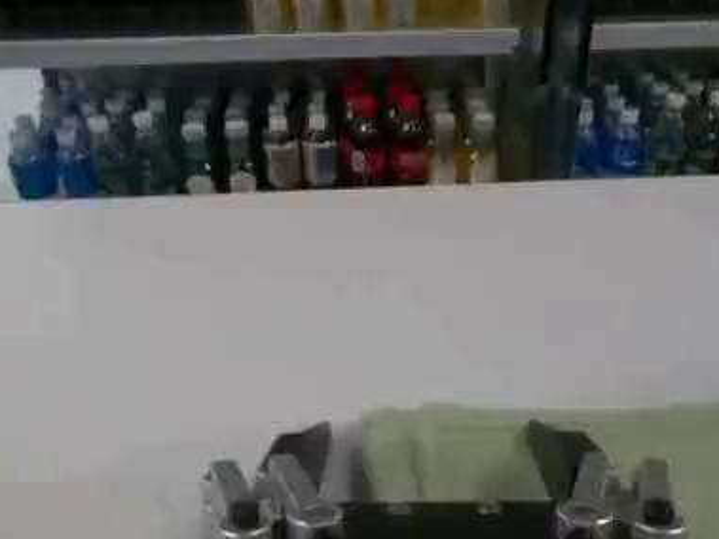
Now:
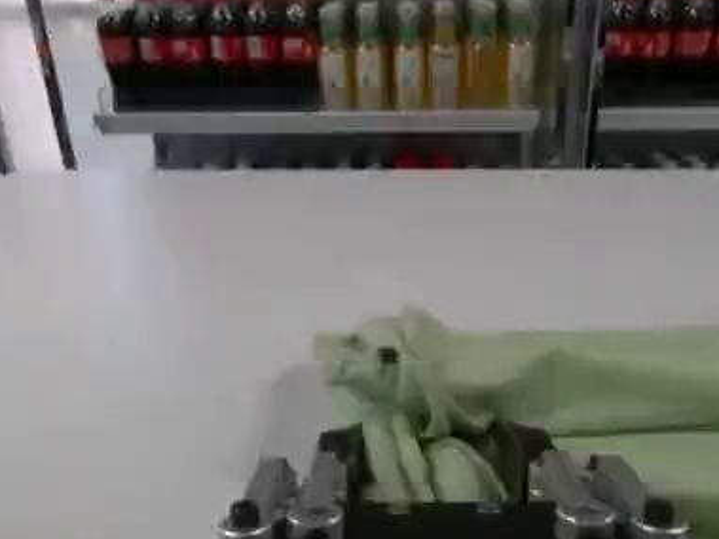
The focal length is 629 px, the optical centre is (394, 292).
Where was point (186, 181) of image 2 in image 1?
[62, 227]
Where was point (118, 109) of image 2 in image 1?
out of view
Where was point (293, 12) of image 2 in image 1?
out of view
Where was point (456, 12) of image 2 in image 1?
out of view
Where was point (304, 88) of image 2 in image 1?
[224, 3]
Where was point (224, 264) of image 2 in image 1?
[131, 493]
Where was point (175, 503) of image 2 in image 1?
out of view
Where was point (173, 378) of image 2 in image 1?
out of view
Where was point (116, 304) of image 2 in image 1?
out of view
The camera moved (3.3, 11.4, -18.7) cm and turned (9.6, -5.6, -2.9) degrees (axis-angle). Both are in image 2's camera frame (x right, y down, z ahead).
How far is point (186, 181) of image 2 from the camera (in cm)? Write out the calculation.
Same point in image 1: (62, 227)
Lens distortion: small
Corrected for the turn = (62, 227) rotated by (-9.6, 5.6, 2.9) degrees = (139, 319)
Shift in y = 319 - 181 = 138 px
Pixels from centre = 319 - 292 = 27 px
Depth = (focal length * move down - pixels from centre * move ahead) / shift = (629 * 11.4 - 27 * (-18.7)) / 138 = (7170.6 - (-504.9)) / 138 = 7675.5 / 138 = 55.6 cm
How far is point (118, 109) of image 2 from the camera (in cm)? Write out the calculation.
Same point in image 1: out of view, so can't triangulate
Estimated depth ≈ 126.0 cm
